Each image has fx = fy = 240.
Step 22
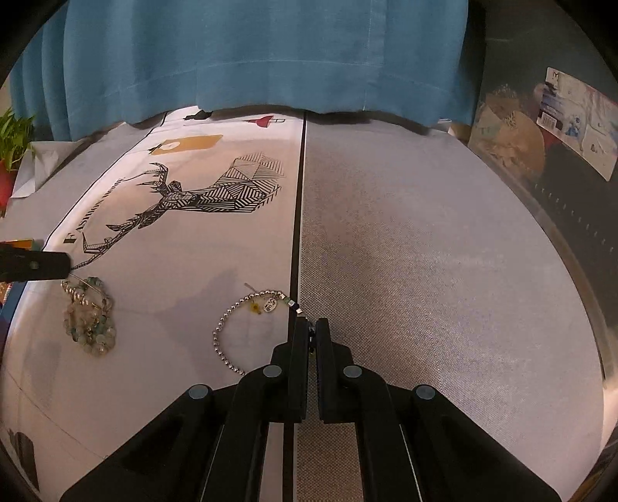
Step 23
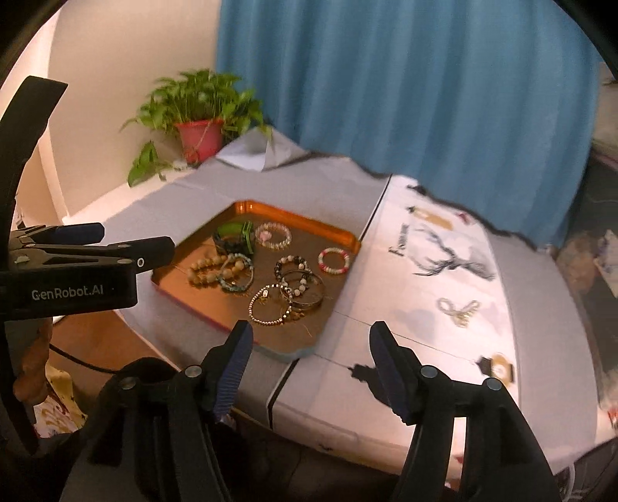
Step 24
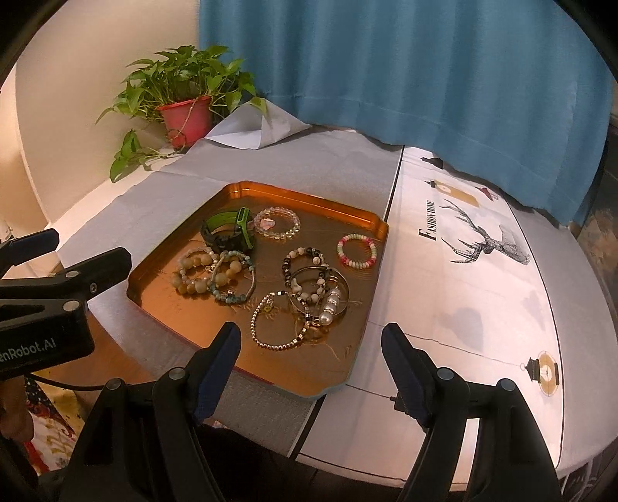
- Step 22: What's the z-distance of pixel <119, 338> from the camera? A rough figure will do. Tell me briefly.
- The depth of pixel <119, 338> is 11 cm.
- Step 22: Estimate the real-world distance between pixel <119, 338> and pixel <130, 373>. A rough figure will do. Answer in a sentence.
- Measured in 3D, the distance from pixel <119, 338> to pixel <130, 373> is 3 cm.
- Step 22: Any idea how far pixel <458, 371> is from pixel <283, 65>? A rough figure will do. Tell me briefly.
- The distance of pixel <458, 371> from pixel <283, 65> is about 46 cm.
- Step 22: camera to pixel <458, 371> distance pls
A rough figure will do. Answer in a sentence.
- The distance from the camera to pixel <458, 371> comes out to 11 cm.
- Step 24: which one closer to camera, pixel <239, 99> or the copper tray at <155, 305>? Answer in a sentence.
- Out of pixel <239, 99> and the copper tray at <155, 305>, closest to the camera is the copper tray at <155, 305>.
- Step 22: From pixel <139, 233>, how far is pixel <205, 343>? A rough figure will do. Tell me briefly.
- The 3D distance between pixel <139, 233> and pixel <205, 343> comes to 13 cm.
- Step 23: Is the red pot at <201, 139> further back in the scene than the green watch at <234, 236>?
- Yes
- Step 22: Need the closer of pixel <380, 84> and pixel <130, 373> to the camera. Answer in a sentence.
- Looking at pixel <380, 84> and pixel <130, 373>, the camera sits closer to pixel <130, 373>.
